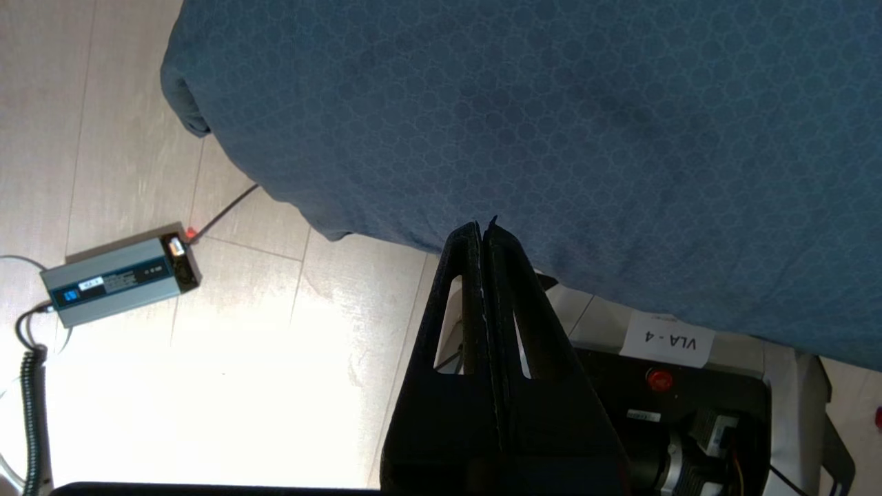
Quick check: width of the grey power box at pixel (x=139, y=274)?
3.9 inches

Order the blue-grey sheet at pixel (x=657, y=128) and the grey power box at pixel (x=139, y=274) by distance to the camera: which is closest?
the blue-grey sheet

